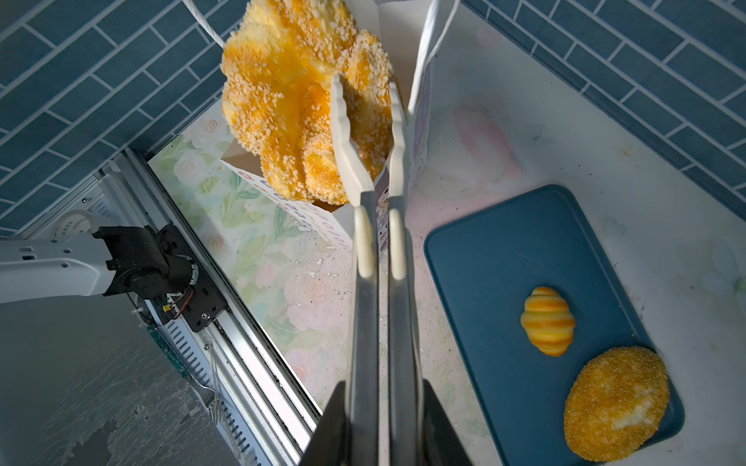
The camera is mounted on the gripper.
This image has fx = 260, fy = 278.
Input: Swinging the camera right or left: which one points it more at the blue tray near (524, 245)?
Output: Right
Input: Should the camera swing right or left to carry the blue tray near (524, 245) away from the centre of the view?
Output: Left
